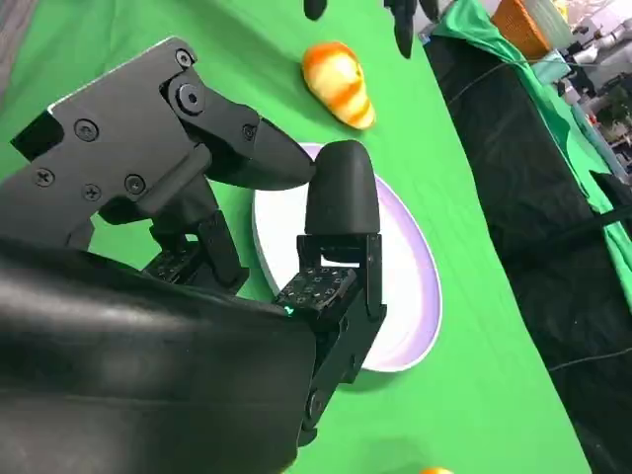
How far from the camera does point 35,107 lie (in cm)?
22.9

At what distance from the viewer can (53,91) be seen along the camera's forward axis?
0.792ft

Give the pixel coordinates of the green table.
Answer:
(475, 376)

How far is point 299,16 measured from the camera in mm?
522

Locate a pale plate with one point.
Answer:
(405,285)

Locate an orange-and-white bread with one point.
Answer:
[337, 83]
